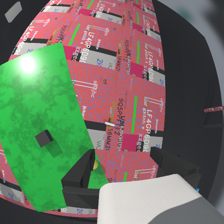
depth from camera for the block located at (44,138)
310 millimeters.
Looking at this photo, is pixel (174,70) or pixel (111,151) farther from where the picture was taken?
Pixel (174,70).
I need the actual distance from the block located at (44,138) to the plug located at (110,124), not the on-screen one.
244 millimeters.
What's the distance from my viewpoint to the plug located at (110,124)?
419 millimeters.
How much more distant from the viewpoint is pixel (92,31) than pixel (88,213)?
99 millimeters.
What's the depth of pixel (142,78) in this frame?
499 millimeters.
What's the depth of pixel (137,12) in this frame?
578 millimeters.
